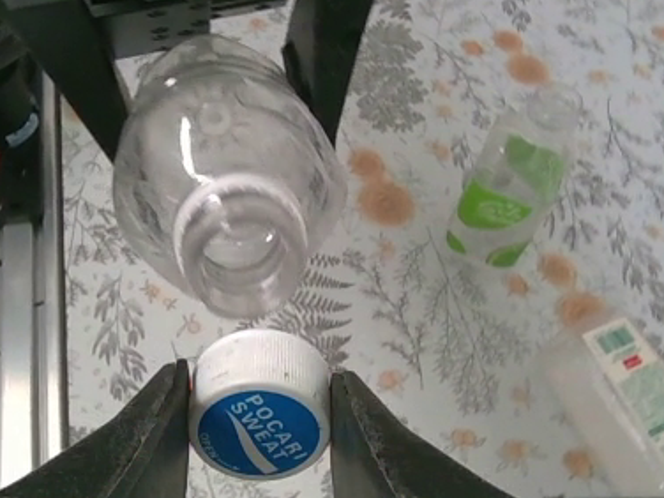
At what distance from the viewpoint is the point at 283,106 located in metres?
0.183

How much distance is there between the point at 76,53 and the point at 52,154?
38.3 centimetres

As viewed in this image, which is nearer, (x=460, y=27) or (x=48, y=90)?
(x=48, y=90)

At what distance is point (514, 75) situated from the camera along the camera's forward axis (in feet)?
2.224

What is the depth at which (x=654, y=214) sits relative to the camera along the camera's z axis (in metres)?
0.603

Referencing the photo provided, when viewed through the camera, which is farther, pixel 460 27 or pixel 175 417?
pixel 460 27

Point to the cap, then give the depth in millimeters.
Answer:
[258, 430], 134 millimeters

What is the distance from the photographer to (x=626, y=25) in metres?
0.739

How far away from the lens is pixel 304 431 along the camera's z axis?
0.444 ft

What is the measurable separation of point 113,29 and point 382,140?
0.389 metres

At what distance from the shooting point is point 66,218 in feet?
1.713

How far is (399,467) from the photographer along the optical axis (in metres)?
0.091

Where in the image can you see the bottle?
(221, 184)

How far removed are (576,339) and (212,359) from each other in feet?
1.221

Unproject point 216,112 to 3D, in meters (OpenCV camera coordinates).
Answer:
(-0.029, -0.034, 0.174)

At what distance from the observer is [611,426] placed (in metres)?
0.445

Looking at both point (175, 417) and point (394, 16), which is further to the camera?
point (394, 16)

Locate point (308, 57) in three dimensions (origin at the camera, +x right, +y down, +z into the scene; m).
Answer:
(-0.009, -0.065, 0.242)

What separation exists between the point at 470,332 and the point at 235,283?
377mm
